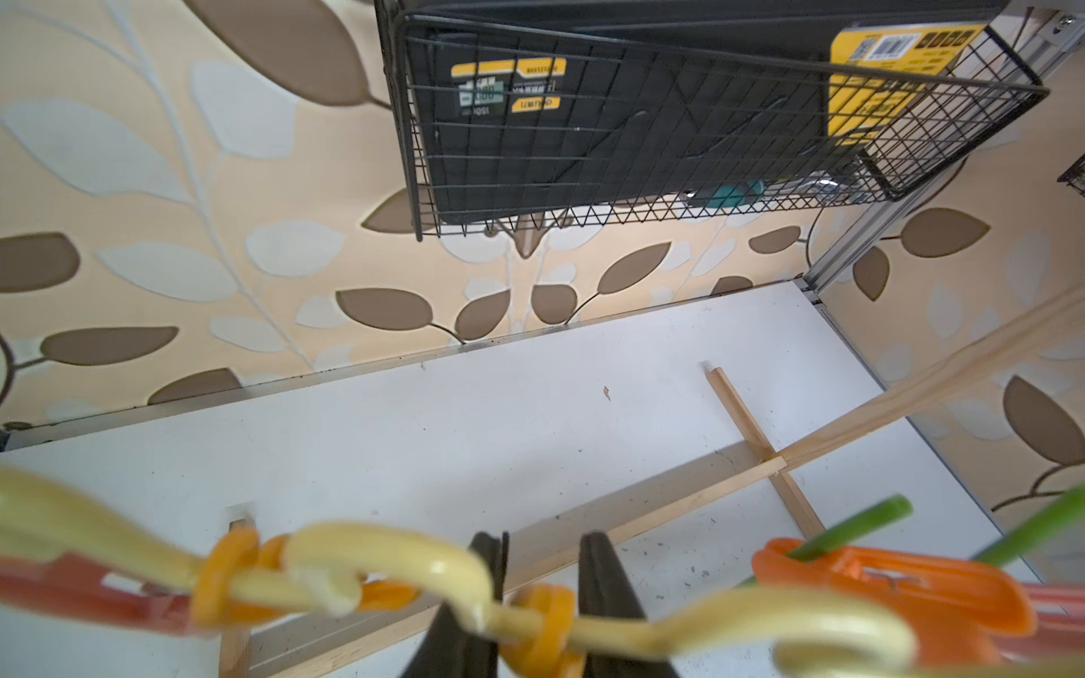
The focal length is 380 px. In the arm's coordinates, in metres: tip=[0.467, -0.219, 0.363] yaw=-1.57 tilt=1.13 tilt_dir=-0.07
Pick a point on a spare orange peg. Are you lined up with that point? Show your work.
Spare orange peg: at (558, 656)
Going straight down, the gripper lands at: (486, 623)
Error right in the picture ≈ 0.000 m
Error up in the picture ≈ -0.019 m
Picture right, in the arm's axes = (cos(yaw), sin(yaw)) = (cos(-1.57), sin(-1.57)) = (0.001, -1.000)
Picture up, in the arm's axes = (-sin(yaw), cos(yaw)) = (1.000, 0.001)
Move = error right × picture right + error up × picture up = 0.000 × (0.001, -1.000) + (-0.019) × (1.000, 0.001) = (-0.019, 0.000) m
Goal = tip + move = (0.467, -0.219) + (-0.019, 0.000) = (0.448, -0.219) m
Length of the move = √((-0.019)² + 0.000²) = 0.019 m
Lined up (within 0.02 m)? 0.019 < 0.02, so yes
